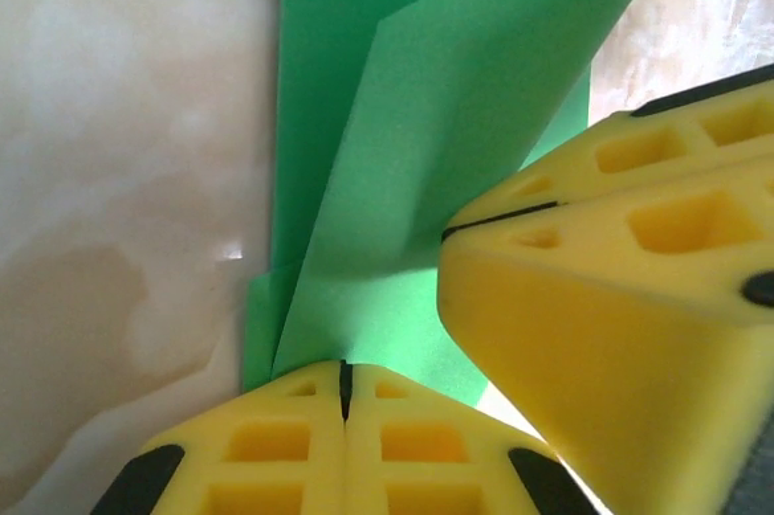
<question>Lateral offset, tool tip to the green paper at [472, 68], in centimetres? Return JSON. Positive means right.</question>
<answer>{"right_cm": 2}</answer>
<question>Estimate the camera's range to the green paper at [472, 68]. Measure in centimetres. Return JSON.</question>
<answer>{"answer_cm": 8}</answer>
